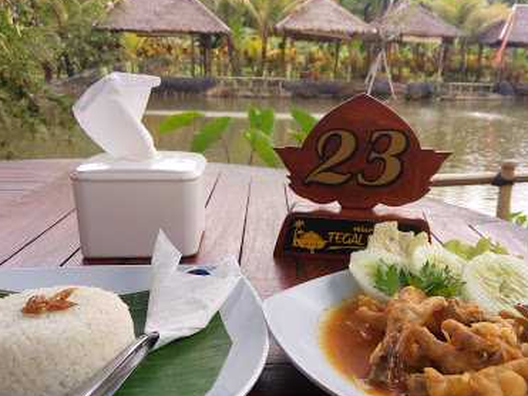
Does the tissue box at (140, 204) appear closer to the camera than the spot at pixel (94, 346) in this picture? no
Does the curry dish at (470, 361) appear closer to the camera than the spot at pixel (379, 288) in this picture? yes
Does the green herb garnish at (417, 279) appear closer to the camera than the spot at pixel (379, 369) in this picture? no
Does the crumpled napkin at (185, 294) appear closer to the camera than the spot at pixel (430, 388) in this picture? no
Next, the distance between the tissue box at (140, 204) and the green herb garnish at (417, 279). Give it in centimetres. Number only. 23.8
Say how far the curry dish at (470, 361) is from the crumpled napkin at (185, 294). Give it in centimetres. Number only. 19.5
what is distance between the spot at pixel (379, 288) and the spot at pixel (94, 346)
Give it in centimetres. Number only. 20.3
